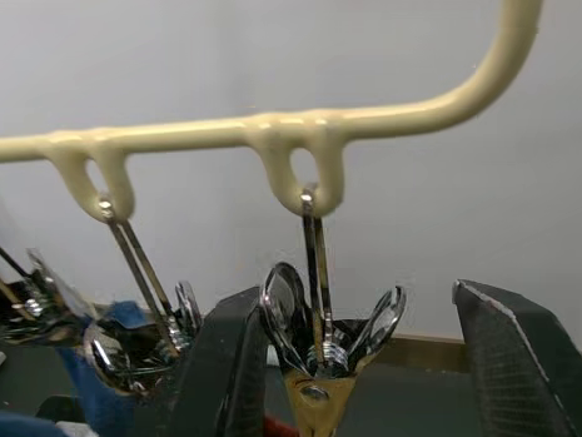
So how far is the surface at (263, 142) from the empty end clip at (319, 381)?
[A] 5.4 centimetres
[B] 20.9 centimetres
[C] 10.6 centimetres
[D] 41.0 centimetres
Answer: A
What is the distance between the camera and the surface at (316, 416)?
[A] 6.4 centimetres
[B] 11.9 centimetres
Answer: B
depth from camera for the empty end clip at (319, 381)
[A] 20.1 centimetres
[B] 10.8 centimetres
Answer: B
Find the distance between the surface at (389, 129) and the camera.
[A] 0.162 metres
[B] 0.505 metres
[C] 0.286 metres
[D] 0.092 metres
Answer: D
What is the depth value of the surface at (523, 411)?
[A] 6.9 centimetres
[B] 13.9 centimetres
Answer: A
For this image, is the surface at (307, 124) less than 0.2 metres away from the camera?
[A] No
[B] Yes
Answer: B
